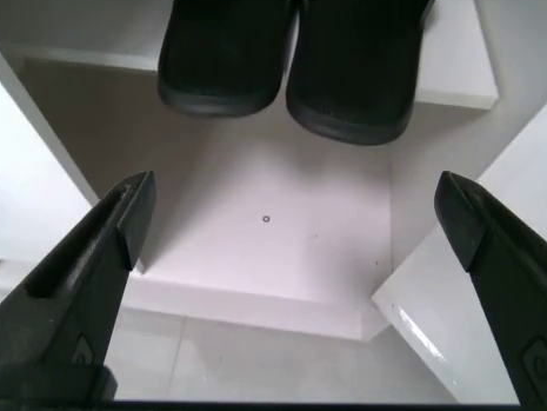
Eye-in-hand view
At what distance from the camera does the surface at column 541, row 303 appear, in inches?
3.1 inches
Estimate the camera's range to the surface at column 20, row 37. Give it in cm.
26.8 centimeters
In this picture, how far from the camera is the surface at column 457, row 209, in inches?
4.6 inches
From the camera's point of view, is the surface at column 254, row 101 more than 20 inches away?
nope
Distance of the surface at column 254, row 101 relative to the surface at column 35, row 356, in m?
0.181 meters
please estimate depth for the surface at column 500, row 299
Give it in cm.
9.5 centimeters
